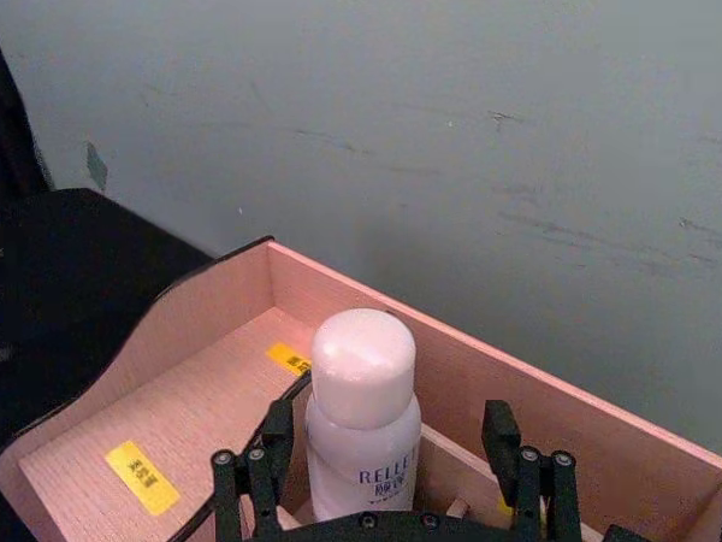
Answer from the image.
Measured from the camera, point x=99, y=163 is 69 cm away.
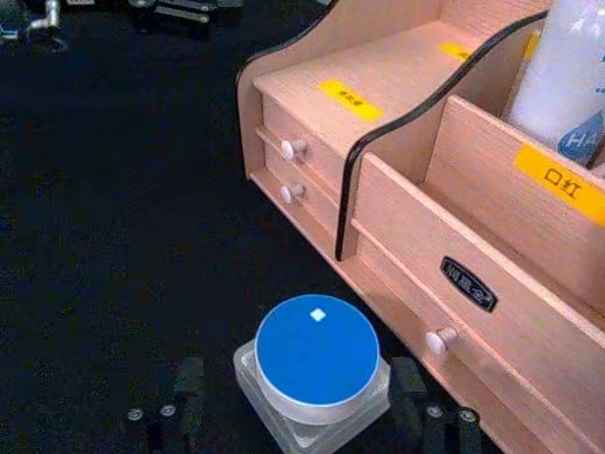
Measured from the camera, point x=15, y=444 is 22 cm away.
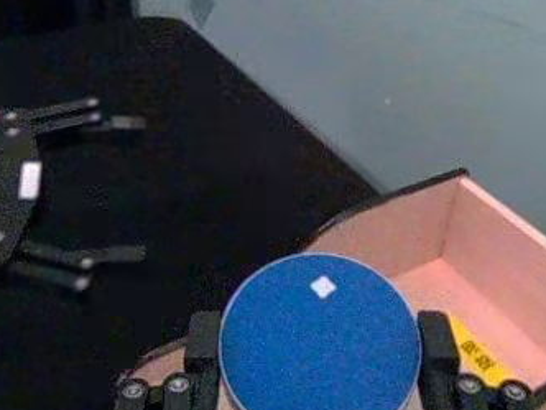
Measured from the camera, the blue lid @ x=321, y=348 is 16 cm away.
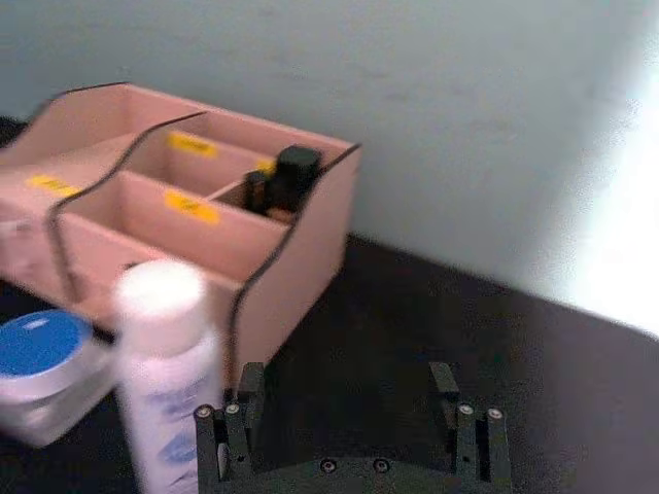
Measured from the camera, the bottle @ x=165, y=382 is 16 cm away.
